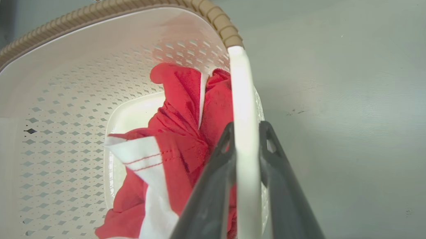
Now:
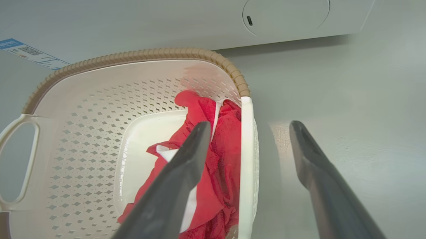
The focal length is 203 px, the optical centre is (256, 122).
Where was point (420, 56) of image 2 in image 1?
out of view
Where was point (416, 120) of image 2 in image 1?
out of view
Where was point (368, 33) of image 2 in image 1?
out of view
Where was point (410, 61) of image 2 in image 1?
out of view
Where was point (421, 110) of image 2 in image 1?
out of view
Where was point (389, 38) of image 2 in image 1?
out of view
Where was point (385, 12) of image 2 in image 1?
out of view
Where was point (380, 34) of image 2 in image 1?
out of view
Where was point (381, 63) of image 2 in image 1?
out of view
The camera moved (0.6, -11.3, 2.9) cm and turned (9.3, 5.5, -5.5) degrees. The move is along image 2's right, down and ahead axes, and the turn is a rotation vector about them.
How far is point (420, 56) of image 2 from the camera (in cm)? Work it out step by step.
Match in image 1: out of view, so can't triangulate
Depth by eye ≈ 33.8 cm
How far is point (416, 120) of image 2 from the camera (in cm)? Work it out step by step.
Match in image 1: out of view, so can't triangulate
Depth by eye ≈ 31.3 cm
